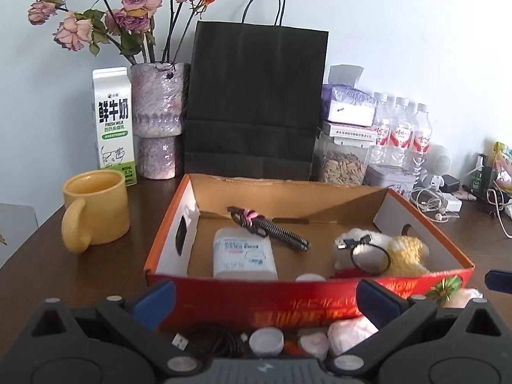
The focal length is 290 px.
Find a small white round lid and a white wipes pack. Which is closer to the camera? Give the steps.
Small white round lid: pixel (266, 339), depth ≈ 23.0 cm
White wipes pack: pixel (244, 253), depth ≈ 28.7 cm
Compare the depths: 23.0 < 28.7
Closer to the camera: small white round lid
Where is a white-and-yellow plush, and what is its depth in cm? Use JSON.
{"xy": [394, 250], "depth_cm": 30.2}
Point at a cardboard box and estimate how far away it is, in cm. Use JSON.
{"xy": [308, 292], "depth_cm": 22.2}
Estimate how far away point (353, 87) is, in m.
0.48
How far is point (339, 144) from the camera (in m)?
0.53
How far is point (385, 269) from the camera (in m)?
0.29
